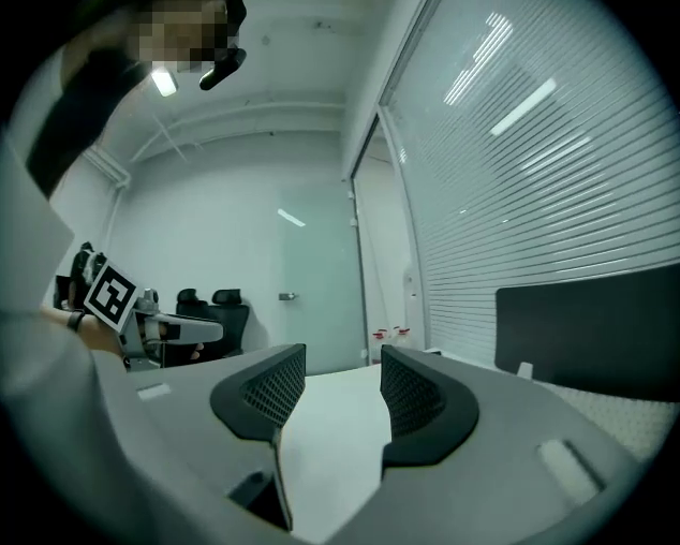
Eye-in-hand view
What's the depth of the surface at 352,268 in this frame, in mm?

1614mm

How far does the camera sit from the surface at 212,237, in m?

1.522m

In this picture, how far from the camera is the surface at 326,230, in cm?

165.1cm

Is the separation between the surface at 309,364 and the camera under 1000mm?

no

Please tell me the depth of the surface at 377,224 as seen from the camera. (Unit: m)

1.910m

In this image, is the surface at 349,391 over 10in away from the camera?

yes

